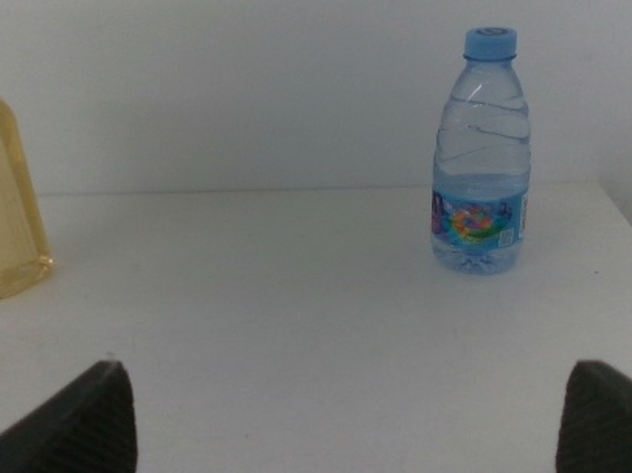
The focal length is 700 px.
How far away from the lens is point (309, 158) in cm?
64.3

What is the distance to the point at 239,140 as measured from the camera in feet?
2.10

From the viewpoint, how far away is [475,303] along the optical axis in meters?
0.47

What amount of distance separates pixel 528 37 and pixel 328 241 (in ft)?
0.77

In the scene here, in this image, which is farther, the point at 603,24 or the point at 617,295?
the point at 603,24

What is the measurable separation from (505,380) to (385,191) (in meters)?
0.28

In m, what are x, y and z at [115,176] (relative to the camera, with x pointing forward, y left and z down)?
(0.665, 0.190, -0.057)

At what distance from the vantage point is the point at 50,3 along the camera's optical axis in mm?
588

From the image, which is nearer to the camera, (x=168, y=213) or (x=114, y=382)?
(x=114, y=382)

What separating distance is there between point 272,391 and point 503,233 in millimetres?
193

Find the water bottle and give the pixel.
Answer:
(485, 155)

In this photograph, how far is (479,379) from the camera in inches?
15.75

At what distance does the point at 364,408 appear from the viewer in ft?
1.25

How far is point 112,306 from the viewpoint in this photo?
487 millimetres

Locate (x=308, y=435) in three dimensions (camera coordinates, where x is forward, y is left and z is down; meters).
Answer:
(0.368, 0.004, 0.103)

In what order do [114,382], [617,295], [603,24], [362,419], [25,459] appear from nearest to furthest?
[25,459] → [114,382] → [362,419] → [617,295] → [603,24]

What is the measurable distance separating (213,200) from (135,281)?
14.8 cm

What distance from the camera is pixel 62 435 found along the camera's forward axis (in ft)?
0.29
